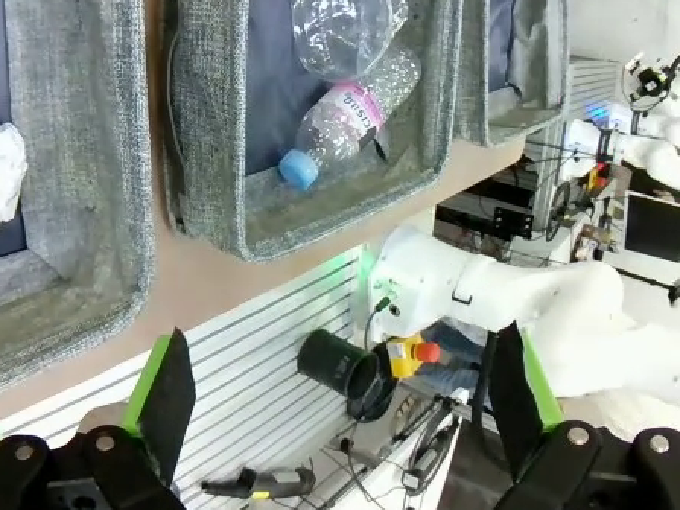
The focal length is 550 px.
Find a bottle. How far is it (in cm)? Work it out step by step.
Pixel: (347, 116)
Opposite edges: (326, 93), (371, 138)
Span in the image = sqrt((371 - 326)^2 + (138 - 93)^2) = 64 px
Physical span: about 5.4 cm
Distance from the camera = focal length * physical span / span in the image = 550 * 5.4 / 64 = 46.4 cm
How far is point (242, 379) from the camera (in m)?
0.744
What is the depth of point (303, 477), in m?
0.914
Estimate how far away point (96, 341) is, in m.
0.271
